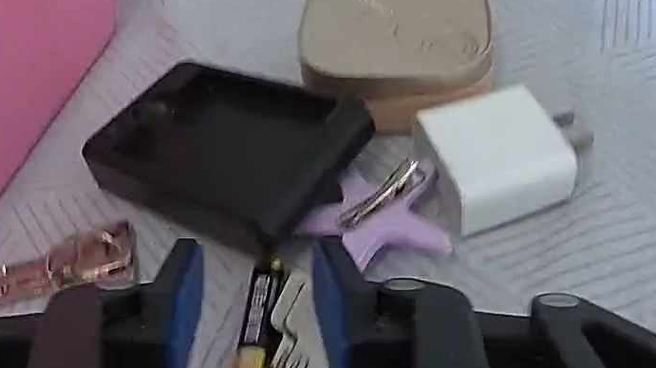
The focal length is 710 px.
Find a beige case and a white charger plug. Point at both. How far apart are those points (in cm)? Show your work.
Beige case: pixel (396, 39), depth ≈ 25.1 cm
White charger plug: pixel (500, 157), depth ≈ 20.6 cm
Difference in the image plane ≈ 4.6 cm
Depth difference = 25.1 - 20.6 = 4.5 cm
Distance = √(difference in the image plane² + depth difference²) = √(4.6² + 4.5²) = 6.4 cm
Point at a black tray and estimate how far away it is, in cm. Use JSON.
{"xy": [228, 162], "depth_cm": 23.1}
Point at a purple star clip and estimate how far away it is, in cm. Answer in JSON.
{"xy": [386, 233], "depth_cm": 20.4}
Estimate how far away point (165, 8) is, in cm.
33.7
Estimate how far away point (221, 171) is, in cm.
22.7
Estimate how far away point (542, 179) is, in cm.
20.2
